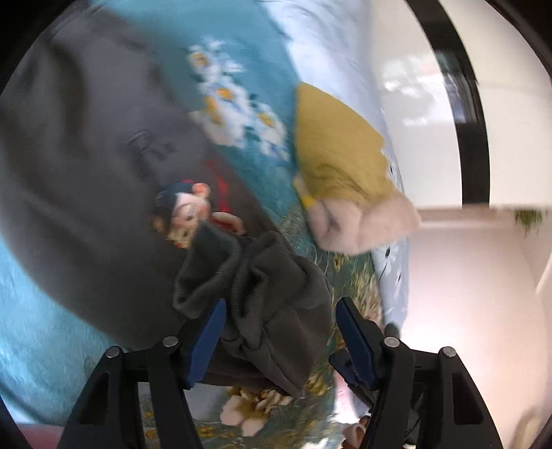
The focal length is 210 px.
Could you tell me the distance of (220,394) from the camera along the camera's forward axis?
0.638ft

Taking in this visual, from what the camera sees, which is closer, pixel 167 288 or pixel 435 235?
pixel 167 288

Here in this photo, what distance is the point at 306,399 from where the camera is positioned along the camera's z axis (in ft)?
1.091

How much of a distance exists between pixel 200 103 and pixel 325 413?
667mm

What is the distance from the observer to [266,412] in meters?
0.249

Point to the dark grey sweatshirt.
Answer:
(104, 145)

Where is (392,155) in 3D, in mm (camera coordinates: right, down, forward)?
(570, -431, 889)

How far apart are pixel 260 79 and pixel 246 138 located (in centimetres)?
13.1

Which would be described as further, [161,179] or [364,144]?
[364,144]

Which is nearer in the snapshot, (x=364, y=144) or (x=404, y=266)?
(x=364, y=144)

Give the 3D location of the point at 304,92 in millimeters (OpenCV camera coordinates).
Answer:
(48, -278, 323)

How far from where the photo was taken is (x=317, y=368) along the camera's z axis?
0.362 m

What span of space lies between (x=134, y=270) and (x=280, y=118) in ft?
0.983

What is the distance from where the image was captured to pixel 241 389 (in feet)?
0.716

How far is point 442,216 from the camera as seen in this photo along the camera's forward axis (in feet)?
7.203

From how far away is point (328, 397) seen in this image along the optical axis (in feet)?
1.336

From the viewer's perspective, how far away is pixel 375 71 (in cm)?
94.2

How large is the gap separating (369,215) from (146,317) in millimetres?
426
